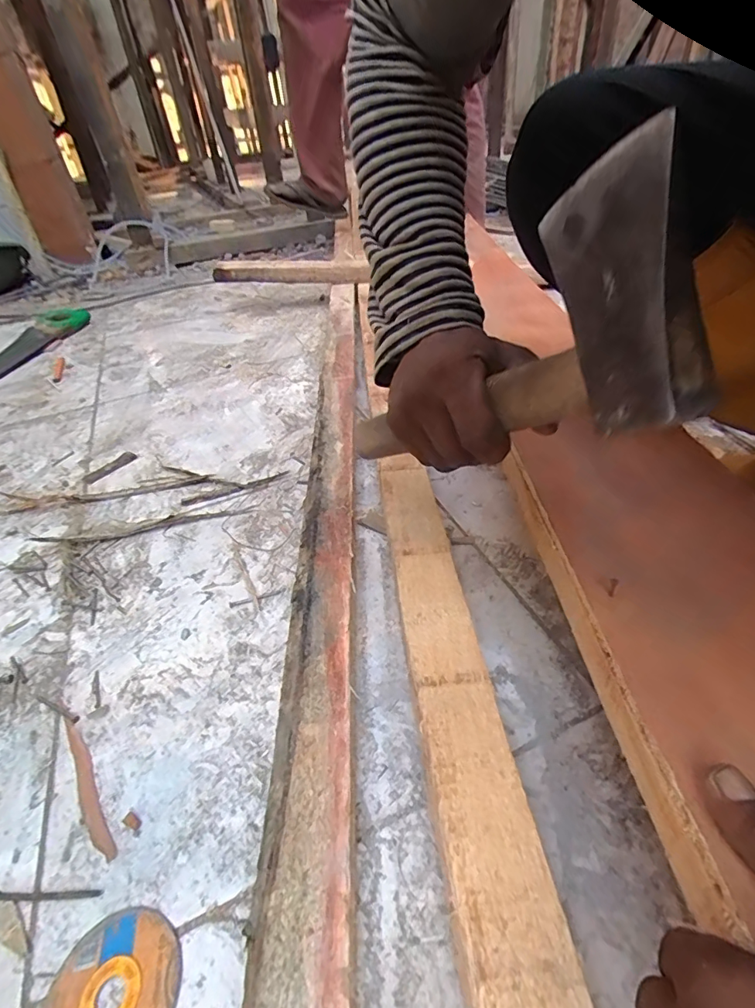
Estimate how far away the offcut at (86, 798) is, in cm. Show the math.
Endpoints: (66, 716), (107, 862)
Real size ≈ 10.9 cm
Apparent size = sqrt((107 - 66)^2 + (862 - 716)^2) = 152 px
Focal length ≈ 460 px
Depth = focal length * real size / apparent size = 460 * 10.9 / 152 = 33.0 cm
